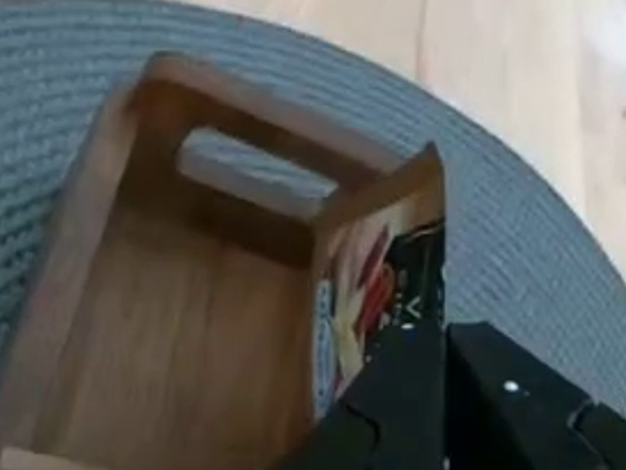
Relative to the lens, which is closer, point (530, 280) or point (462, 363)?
point (462, 363)

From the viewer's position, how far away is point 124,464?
17.7 cm

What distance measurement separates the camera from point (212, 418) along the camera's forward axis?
191 mm

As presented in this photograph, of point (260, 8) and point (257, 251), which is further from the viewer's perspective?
point (260, 8)

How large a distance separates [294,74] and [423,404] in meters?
0.198

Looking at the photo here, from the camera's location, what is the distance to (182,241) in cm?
20.4

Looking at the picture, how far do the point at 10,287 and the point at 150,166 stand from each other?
0.044 metres

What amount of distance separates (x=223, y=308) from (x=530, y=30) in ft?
0.733

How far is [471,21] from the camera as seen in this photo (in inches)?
12.80

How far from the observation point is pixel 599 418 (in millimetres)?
72

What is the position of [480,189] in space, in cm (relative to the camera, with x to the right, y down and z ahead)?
(6.4, -1.7, 28.1)

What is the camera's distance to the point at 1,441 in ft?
0.425

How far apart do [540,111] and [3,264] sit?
230 mm

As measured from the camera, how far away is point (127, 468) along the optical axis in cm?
17.7

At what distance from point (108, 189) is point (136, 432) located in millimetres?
61

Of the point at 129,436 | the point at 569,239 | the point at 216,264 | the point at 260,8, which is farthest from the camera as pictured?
the point at 569,239

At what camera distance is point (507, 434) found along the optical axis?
2.82 inches

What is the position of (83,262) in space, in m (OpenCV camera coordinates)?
(-0.044, 0.005, 0.150)

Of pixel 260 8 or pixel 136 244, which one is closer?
pixel 136 244

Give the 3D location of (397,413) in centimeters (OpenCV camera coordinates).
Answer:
(0.8, 1.8, 7.4)

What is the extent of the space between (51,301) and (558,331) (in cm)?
19.0

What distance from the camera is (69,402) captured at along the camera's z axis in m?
0.177

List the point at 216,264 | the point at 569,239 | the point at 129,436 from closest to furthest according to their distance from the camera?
the point at 129,436 → the point at 216,264 → the point at 569,239
